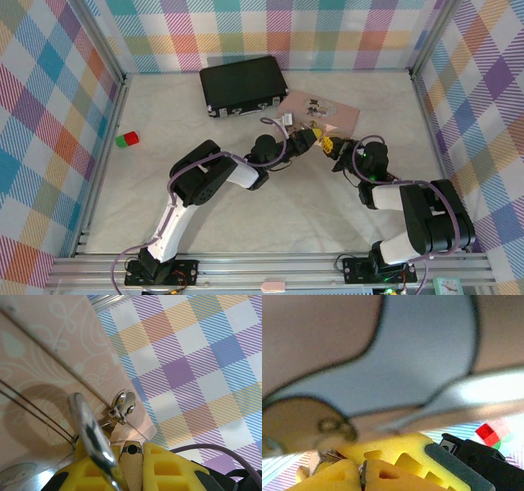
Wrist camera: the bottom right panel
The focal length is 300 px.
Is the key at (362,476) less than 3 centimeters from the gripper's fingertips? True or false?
True.
